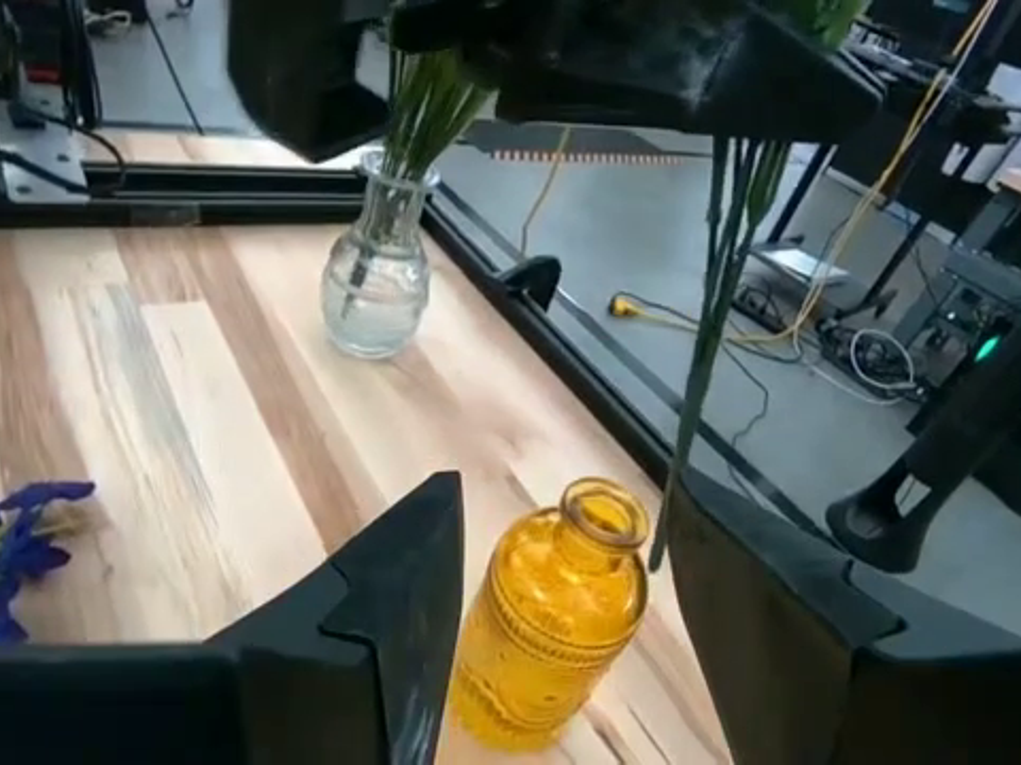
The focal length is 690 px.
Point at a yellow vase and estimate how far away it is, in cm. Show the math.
Pixel: (560, 619)
Edge pixels: (481, 583), (626, 647)
Apparent size = √((626 − 481)² + (647 − 583)²) = 158 px
True size ≈ 6.1 cm
Depth = focal length × true size / apparent size = 690 × 6.1 / 158 = 26.6 cm
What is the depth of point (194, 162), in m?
0.626
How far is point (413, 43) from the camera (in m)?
0.142
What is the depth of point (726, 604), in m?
0.085
